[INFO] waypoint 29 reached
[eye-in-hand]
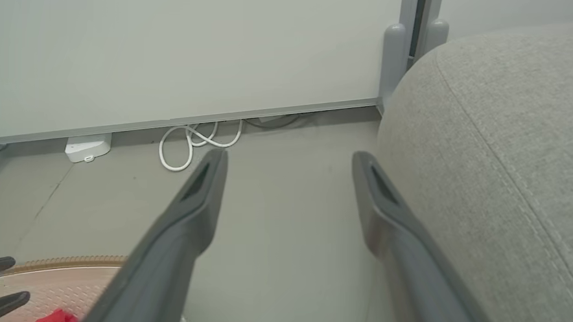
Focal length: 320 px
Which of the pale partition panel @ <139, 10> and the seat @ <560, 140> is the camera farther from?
pale partition panel
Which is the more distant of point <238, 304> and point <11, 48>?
point <11, 48>
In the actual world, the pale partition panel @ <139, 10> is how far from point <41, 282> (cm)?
44.8
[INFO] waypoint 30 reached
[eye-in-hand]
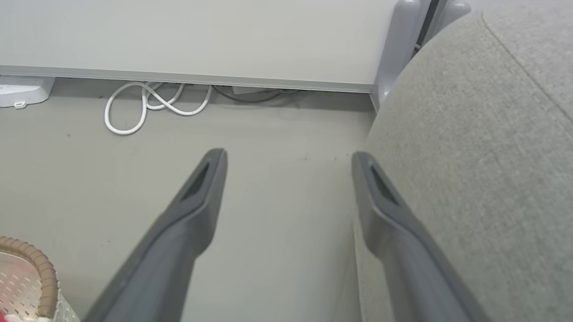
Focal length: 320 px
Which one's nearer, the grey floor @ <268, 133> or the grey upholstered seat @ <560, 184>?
grey upholstered seat
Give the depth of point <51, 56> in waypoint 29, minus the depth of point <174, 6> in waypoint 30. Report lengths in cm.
11.1
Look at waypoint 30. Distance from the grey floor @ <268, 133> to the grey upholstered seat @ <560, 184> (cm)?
51.4
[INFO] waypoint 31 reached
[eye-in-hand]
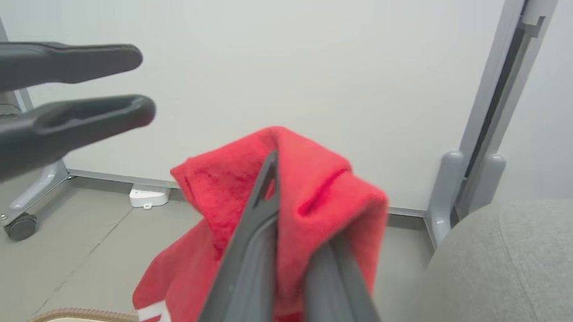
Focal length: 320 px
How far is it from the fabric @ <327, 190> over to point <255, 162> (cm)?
3.3
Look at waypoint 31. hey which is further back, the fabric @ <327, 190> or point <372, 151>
point <372, 151>
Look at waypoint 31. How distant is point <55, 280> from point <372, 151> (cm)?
71.5
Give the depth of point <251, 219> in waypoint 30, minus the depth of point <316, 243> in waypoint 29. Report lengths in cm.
-7.3
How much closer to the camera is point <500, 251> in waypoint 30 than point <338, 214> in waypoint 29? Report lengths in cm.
46.5
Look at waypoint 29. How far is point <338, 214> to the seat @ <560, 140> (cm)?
42.6
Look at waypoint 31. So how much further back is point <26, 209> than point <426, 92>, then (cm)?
17.7
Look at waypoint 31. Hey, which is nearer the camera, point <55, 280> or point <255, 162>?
point <255, 162>
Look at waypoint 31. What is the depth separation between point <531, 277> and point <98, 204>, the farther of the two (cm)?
58.4
